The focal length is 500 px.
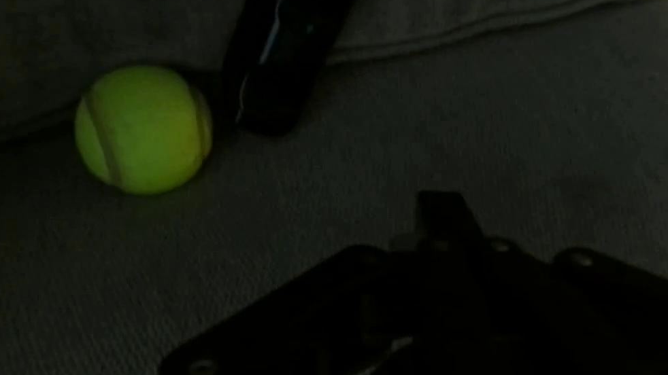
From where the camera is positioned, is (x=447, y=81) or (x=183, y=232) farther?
(x=447, y=81)

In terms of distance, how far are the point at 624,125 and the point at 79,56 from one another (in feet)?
0.912

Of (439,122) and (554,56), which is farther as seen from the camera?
(554,56)

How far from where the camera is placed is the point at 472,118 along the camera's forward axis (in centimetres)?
27.3

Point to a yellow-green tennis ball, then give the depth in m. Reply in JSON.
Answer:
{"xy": [143, 129], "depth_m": 0.224}

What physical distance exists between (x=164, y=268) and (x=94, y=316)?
33 millimetres

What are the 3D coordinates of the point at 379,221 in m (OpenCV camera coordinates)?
(0.022, 0.016, 0.238)

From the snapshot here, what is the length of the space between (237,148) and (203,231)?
52 millimetres

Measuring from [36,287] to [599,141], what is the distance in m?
0.283

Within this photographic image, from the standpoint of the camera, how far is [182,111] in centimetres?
23.2

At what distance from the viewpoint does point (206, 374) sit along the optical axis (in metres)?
0.085

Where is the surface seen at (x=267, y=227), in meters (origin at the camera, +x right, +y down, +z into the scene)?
(-0.031, 0.019, 0.238)

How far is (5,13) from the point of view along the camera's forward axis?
0.676 ft

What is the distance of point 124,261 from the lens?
22.9 cm

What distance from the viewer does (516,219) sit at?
0.781ft

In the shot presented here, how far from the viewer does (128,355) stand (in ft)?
0.673

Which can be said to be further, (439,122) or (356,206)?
(439,122)

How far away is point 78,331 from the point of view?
0.693 ft
